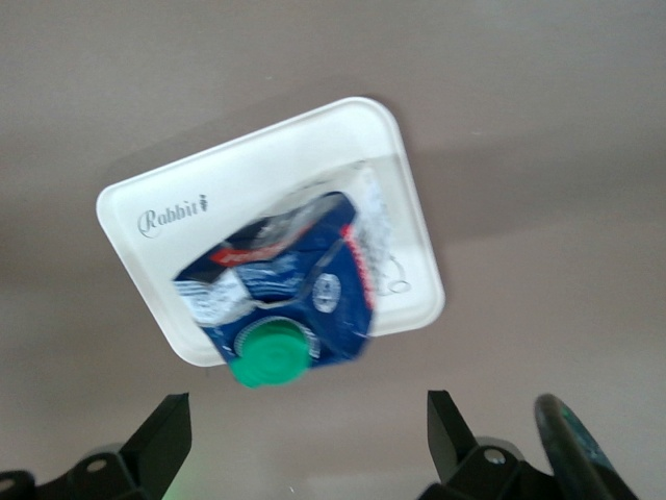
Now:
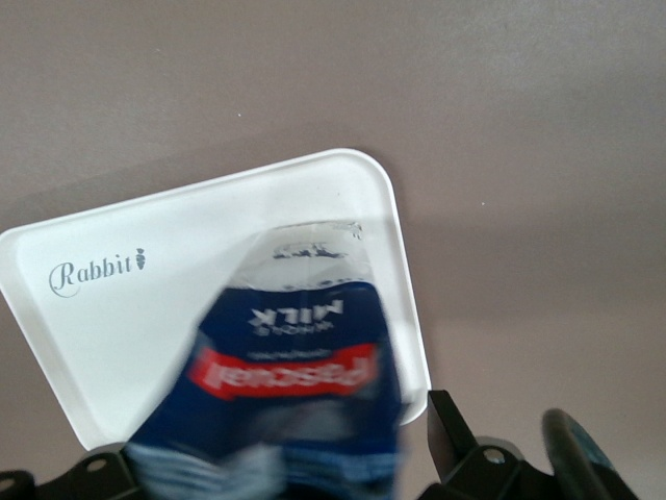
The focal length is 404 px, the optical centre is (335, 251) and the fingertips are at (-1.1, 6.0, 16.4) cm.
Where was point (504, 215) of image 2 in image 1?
[496, 142]
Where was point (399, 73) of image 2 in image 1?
[395, 27]
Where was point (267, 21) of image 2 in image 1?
out of view
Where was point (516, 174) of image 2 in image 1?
[504, 104]
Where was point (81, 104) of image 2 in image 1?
[148, 83]
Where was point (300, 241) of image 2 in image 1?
[325, 181]
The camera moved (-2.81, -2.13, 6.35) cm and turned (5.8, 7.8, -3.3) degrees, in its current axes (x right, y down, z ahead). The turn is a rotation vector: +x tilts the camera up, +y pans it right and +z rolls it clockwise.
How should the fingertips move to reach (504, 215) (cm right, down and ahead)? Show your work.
In image 1: (496, 142)
Lens distortion: small
Corrected for the turn = (496, 142) rotated by (-5.8, -7.8, 3.3) degrees = (437, 196)
Shift in x = 437 - 504 = -67 px
Pixels from centre = 437 - 335 = 102 px
Depth = (focal length * move right - pixels from centre * move ahead) / shift = (404 * (-2.81) - 102 * 6.35) / (-67) = (-1135.24 - 647.7) / (-67) = -1782.94 / (-67) = 26.6 cm
Right of the camera = (x - centre x) * depth / focal length = (504 - 335) * 26.6 / 404 = 11.1 cm
Down from the camera = (y - centre y) * depth / focal length = (215 - 251) * 26.6 / 404 = -2.4 cm
Offset = (right, down, depth) - fingertips = (11.1, -2.4, 26.6) - (-1.1, 6.0, 16.4) = (12.2, -8.4, 10.2) cm
Would the fingertips close on that exact spot? no
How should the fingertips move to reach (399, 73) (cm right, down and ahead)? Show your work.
In image 1: (395, 27)
Lens distortion: small
Corrected for the turn = (395, 27) rotated by (-5.8, -7.8, 3.3) degrees = (349, 82)
Shift in x = 349 - 399 = -50 px
Pixels from centre = 349 - 335 = 14 px
Depth = (focal length * move right - pixels from centre * move ahead) / shift = (404 * (-2.81) - 14 * 6.35) / (-50) = (-1135.24 - 88.9) / (-50) = -1224.14 / (-50) = 24.5 cm
Right of the camera = (x - centre x) * depth / focal length = (399 - 335) * 24.5 / 404 = 3.9 cm
Down from the camera = (y - centre y) * depth / focal length = (73 - 251) * 24.5 / 404 = -10.8 cm
Offset = (right, down, depth) - fingertips = (3.9, -10.8, 24.5) - (-1.1, 6.0, 16.4) = (5.0, -16.8, 8.1) cm
Would the fingertips close on that exact spot? no
